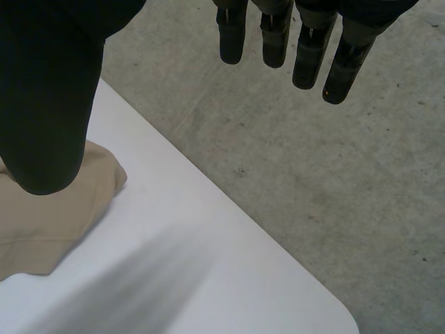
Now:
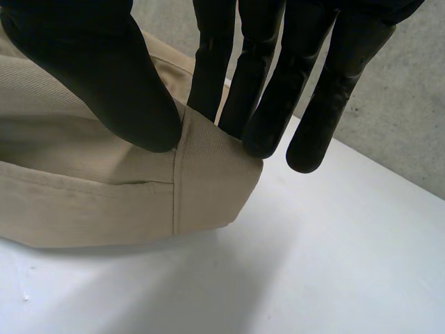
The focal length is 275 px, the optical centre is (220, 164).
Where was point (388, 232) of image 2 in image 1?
[224, 290]
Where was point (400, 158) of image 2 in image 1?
[268, 218]
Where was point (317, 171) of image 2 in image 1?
[186, 228]
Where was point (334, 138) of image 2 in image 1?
[222, 191]
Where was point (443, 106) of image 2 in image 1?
[301, 184]
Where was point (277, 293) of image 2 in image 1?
out of view
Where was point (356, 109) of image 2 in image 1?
[242, 171]
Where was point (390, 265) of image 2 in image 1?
[209, 321]
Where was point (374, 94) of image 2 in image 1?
[256, 162]
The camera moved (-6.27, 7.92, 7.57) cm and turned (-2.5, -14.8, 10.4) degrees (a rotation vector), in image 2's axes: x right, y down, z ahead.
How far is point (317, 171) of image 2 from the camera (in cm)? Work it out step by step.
In image 1: (186, 228)
Lens distortion: small
Without the rotation = (186, 228) rotated by (2.5, 14.8, -10.4) degrees = (268, 214)
Shift in x = 268 - 317 = -49 px
Pixels from centre = 268 - 220 = 48 px
Depth = (focal length * move right - pixels from centre * move ahead) / shift = (275 * (-6.27) - 48 * 7.57) / (-49) = (-1724.25 - 363.36) / (-49) = -2087.61 / (-49) = 42.6 cm
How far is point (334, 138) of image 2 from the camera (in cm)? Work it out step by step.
In image 1: (222, 191)
Lens distortion: small
Without the rotation = (222, 191) rotated by (2.5, 14.8, -10.4) degrees = (298, 172)
Shift in x = 298 - 334 = -36 px
Pixels from centre = 298 - 220 = 78 px
Depth = (focal length * move right - pixels from centre * move ahead) / shift = (275 * (-6.27) - 78 * 7.57) / (-36) = (-1724.25 - 590.46) / (-36) = -2314.71 / (-36) = 64.3 cm
